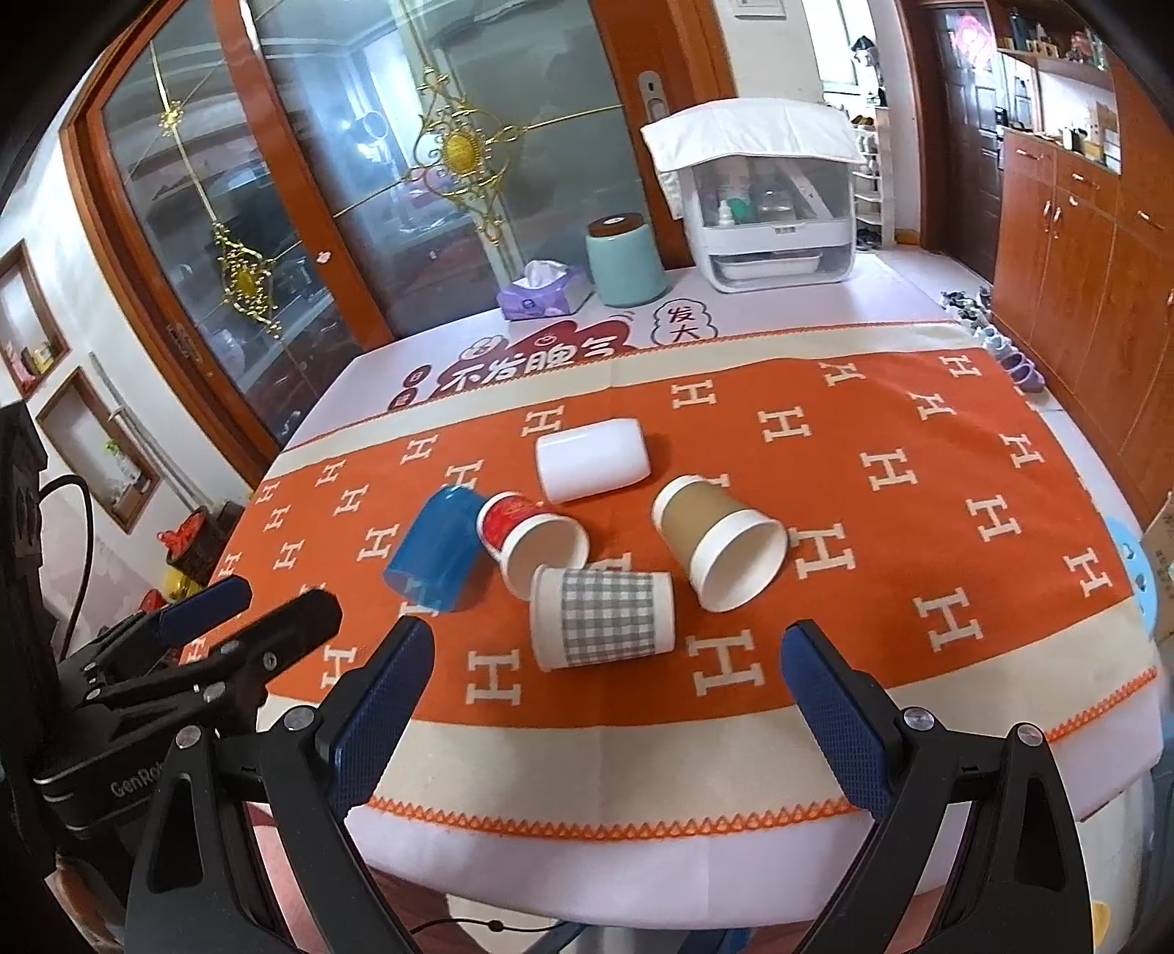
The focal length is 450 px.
Compare the grey checked paper cup at pixel (602,617) with the red paper cup at pixel (527,540): which one is closer to the camera? Answer in JSON.
=> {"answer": "grey checked paper cup"}
From end to end, how long is the white cup at pixel (592,459)? [cm] Answer in JSON.
=> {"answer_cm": 10}
how wide the white cup at pixel (592,459) is? [cm] Answer in JSON.
=> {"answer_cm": 6}
the brown paper cup at pixel (715,540) or the white cup at pixel (592,459) nearer to camera
Answer in JSON.
=> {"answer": "brown paper cup"}
Give me the range from the camera to the blue plastic cup at pixel (436,551). [cm] Answer in JSON.
=> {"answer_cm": 36}
